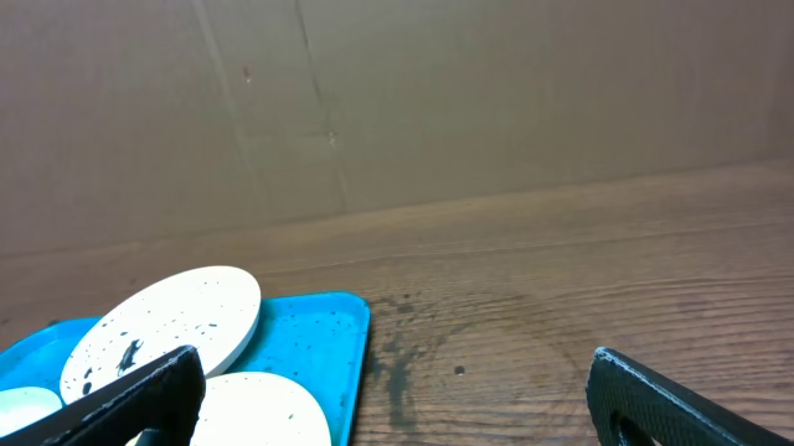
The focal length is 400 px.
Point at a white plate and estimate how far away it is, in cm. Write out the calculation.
Location: (196, 310)
Edge pixels: (76, 347), (258, 311)
Span in pixels = √((258 - 76)² + (347 - 311)²) = 186 px
Actual span ≈ 18.8 cm
Depth = focal length · actual span / span in pixels = 400 · 18.8 / 186 = 40.4 cm
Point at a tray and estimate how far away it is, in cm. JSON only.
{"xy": [307, 346], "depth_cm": 37.6}
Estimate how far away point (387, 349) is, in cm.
35.8
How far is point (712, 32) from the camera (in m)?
0.494
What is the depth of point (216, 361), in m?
0.340
